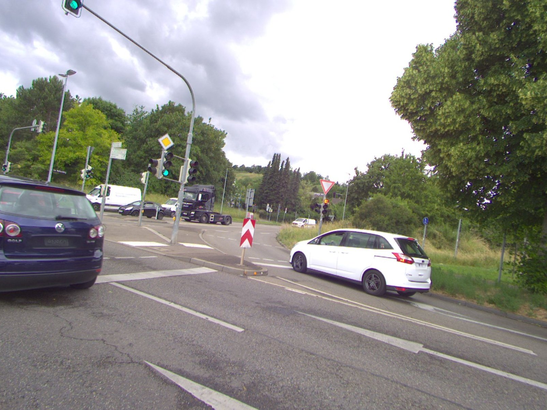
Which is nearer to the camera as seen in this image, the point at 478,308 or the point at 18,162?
the point at 478,308

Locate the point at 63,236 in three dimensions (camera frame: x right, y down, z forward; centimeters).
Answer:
(-247, 36, 392)

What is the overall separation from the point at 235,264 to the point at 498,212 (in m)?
9.06

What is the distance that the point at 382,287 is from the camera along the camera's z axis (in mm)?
8419

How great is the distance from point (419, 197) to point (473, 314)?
27.1 meters

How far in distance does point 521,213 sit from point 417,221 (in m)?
16.2

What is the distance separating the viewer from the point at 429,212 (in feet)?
105

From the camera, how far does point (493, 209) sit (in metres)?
12.0

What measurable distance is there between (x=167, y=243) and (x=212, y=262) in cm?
415

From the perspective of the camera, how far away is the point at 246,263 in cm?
954

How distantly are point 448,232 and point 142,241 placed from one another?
83.8ft

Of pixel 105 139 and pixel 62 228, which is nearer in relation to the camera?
pixel 62 228

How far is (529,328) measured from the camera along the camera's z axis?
7.77m

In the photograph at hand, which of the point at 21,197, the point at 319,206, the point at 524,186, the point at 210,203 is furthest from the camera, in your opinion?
the point at 319,206

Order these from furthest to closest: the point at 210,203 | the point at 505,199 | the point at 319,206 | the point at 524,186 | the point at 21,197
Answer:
the point at 319,206 > the point at 210,203 > the point at 524,186 > the point at 505,199 > the point at 21,197

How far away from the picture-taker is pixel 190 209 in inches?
1279

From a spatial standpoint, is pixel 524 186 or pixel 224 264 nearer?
pixel 224 264

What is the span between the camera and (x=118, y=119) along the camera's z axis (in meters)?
63.6

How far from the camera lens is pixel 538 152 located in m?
8.36

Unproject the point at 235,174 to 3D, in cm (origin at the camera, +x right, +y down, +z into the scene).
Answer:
(-830, -633, 7290)

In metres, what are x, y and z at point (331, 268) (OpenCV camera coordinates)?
(1.68, 1.78, 9.79)

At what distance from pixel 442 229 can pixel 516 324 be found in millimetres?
22386

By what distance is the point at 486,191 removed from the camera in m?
12.2
